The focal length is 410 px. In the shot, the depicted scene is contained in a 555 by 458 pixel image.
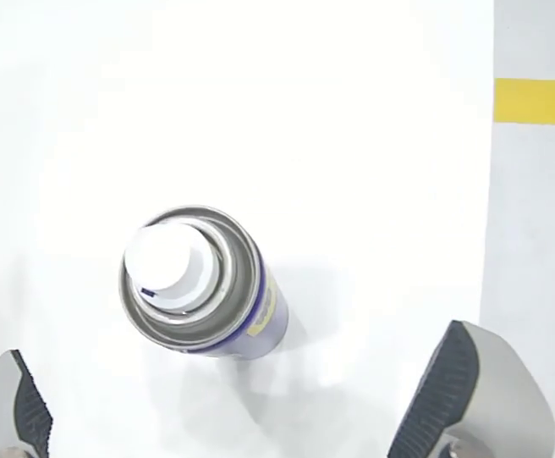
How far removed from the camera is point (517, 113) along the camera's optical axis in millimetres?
865

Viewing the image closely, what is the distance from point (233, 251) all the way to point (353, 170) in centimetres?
11.4

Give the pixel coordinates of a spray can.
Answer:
[201, 280]

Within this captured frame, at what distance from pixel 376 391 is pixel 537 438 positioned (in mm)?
135

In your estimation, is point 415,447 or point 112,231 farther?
point 112,231

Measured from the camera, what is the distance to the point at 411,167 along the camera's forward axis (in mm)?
224

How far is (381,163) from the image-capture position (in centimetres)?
22.7

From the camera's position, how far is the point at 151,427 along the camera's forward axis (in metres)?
0.201

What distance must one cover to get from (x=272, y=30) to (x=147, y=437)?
0.793 feet

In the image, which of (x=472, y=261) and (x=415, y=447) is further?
(x=472, y=261)

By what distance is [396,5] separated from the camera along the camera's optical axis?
252 mm

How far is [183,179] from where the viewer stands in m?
0.241

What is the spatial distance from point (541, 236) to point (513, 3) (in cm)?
51.9

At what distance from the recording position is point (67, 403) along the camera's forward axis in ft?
0.693

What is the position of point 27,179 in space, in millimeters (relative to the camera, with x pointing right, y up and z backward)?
(-156, 31, -256)

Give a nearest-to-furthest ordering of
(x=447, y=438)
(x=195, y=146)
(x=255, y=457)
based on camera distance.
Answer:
(x=447, y=438) < (x=255, y=457) < (x=195, y=146)

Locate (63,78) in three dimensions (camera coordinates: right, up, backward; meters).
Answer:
(-0.138, 0.096, -0.273)

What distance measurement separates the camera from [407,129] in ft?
0.756
